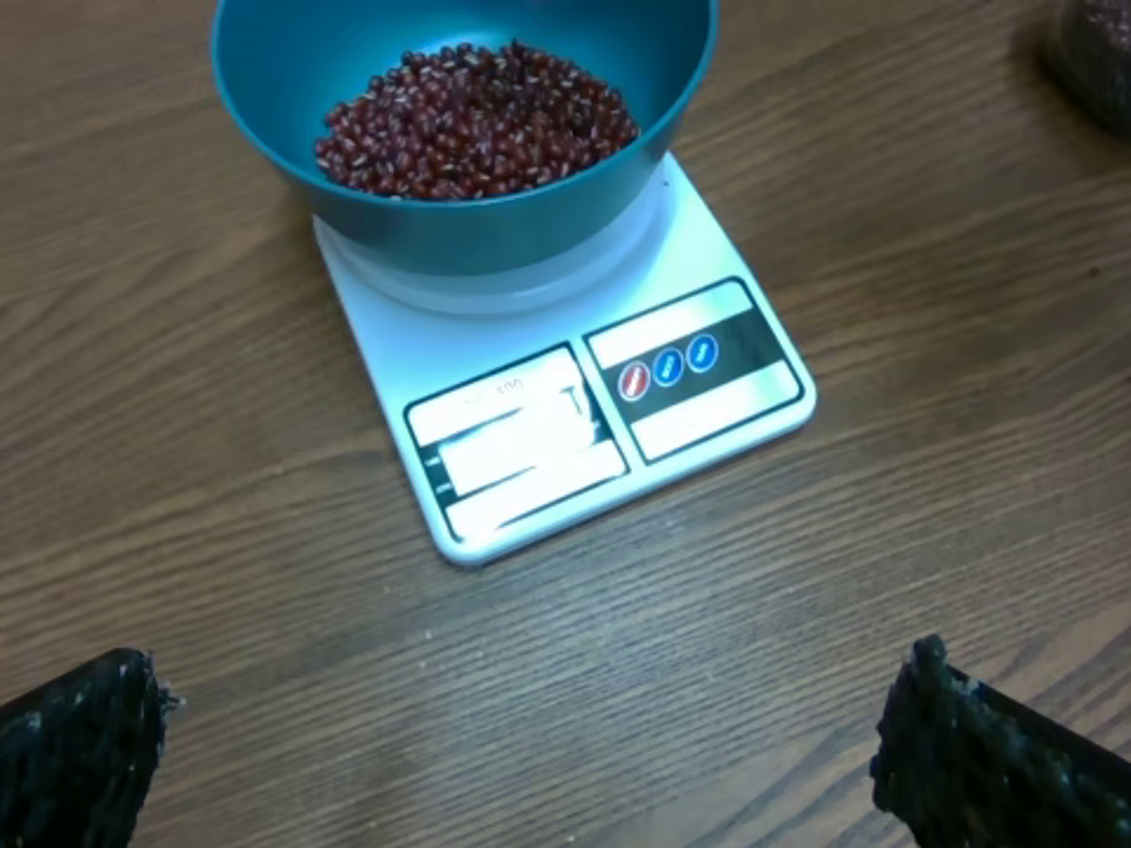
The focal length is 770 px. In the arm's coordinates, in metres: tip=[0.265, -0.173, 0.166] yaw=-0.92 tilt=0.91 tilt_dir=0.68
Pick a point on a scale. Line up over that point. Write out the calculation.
Scale: at (583, 375)
Going straight down, the gripper lands at: (547, 761)
Gap right in the picture ≈ 0.013 m
Gap up in the picture ≈ 0.132 m
Picture right, in the arm's axes = (cos(yaw), sin(yaw)) = (cos(-0.92), sin(-0.92)) = (0.606, -0.796)
Picture up, in the arm's axes = (-sin(yaw), cos(yaw)) = (0.796, 0.606)
Move = gap right × picture right + gap up × picture up = 0.013 × (0.606, -0.796) + 0.132 × (0.796, 0.606) = (0.113, 0.070) m
Target = tip + move = (0.265, -0.173) + (0.113, 0.070) = (0.378, -0.103) m
Length of the move = √(0.113² + 0.070²) = 0.133 m
Lined up before moving (within 0.02 m)? 0.133 ≥ 0.02, so no
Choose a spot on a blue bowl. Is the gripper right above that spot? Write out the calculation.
Blue bowl: at (300, 50)
Going straight down, the gripper lands at: (547, 761)
Gap right in the picture ≈ -0.094 m
Gap up in the picture ≈ 0.243 m
Picture right, in the arm's axes = (cos(yaw), sin(yaw)) = (cos(-0.92), sin(-0.92)) = (0.606, -0.796)
Picture up, in the arm's axes = (-sin(yaw), cos(yaw)) = (0.796, 0.606)
Move = gap right × picture right + gap up × picture up = -0.094 × (0.606, -0.796) + 0.243 × (0.796, 0.606) = (0.136, 0.222) m
Target = tip + move = (0.265, -0.173) + (0.136, 0.222) = (0.401, 0.049) m
Length of the move = √(0.136² + 0.222²) = 0.260 m
Lined up (within 0.02 m)? 0.260 ≥ 0.02, so no
